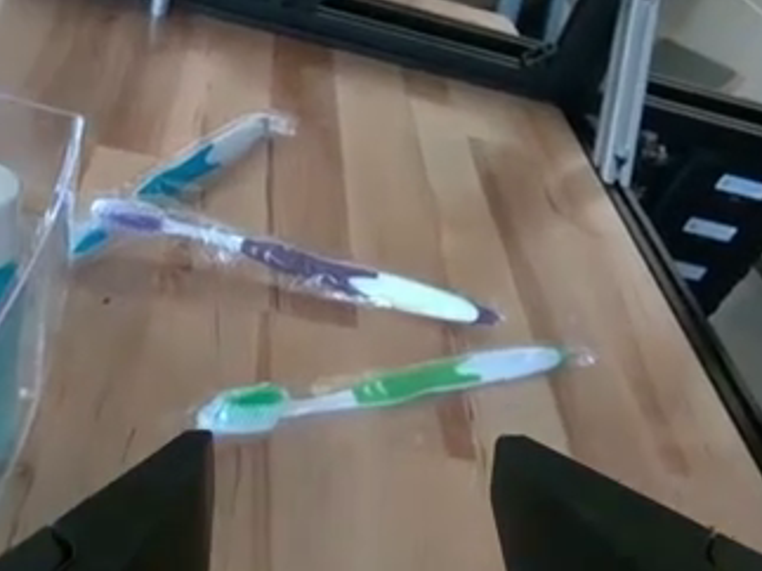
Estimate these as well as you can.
so is the blue-bristled toothbrush at pixel (248,409) left of the tool tip or what
Write 1 for yes and 0 for no.
1

What's the along-axis gap between the gripper tips and the blue-bristled toothbrush at pixel (248,409)?
0.146 m.

